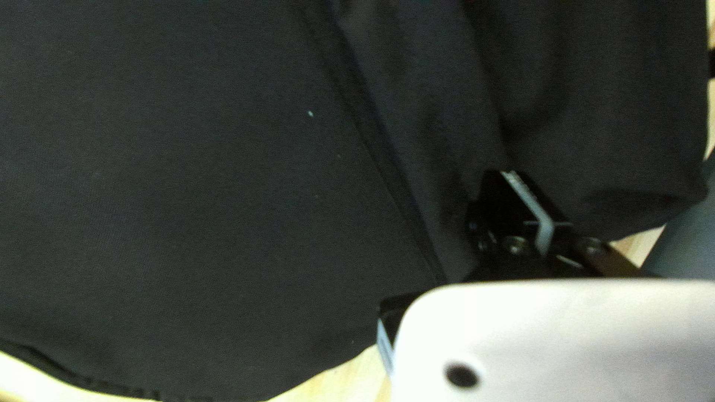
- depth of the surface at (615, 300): 84 mm.
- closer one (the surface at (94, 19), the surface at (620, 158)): The surface at (94, 19).
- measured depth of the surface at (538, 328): 77 mm.
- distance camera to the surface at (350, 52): 152 mm.
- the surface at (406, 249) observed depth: 210 mm.
